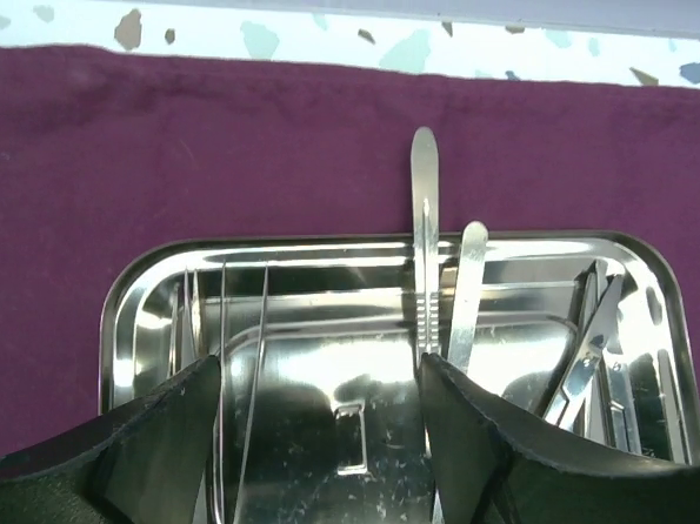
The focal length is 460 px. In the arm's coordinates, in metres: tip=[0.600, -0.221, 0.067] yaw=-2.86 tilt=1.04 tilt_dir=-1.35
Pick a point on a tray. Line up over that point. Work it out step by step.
Tray: pixel (340, 482)
Where the gripper would land: (314, 364)
Error right in the image ≈ 0.011 m
Error up in the image ≈ -0.046 m
Image right, in the arm's axes = (cos(yaw), sin(yaw)) = (cos(-2.86), sin(-2.86)) = (-0.961, -0.278)
Image up, in the arm's axes = (-sin(yaw), cos(yaw)) = (0.278, -0.961)
Move = error right × image right + error up × image up = 0.011 × (-0.961, -0.278) + (-0.046) × (0.278, -0.961) = (-0.023, 0.041) m
New position = tip + move = (0.600, -0.221) + (-0.023, 0.041) = (0.577, -0.180) m
Distance to move = √((-0.023)² + 0.041²) = 0.047 m
Lined up before the move (within 0.02 m)? 0.047 ≥ 0.02, so no
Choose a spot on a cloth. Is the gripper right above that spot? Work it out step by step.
Cloth: pixel (101, 158)
Where the gripper would land: (314, 364)
Error right in the image ≈ -0.091 m
Error up in the image ≈ 0.084 m
Image right, in the arm's axes = (cos(yaw), sin(yaw)) = (cos(-2.86), sin(-2.86)) = (-0.961, -0.278)
Image up, in the arm's axes = (-sin(yaw), cos(yaw)) = (0.278, -0.961)
Move = error right × image right + error up × image up = -0.091 × (-0.961, -0.278) + 0.084 × (0.278, -0.961) = (0.111, -0.055) m
New position = tip + move = (0.600, -0.221) + (0.111, -0.055) = (0.711, -0.276) m
Distance to move = √(0.111² + (-0.055)²) = 0.124 m
Lined up (within 0.02 m)? 0.124 ≥ 0.02, so no
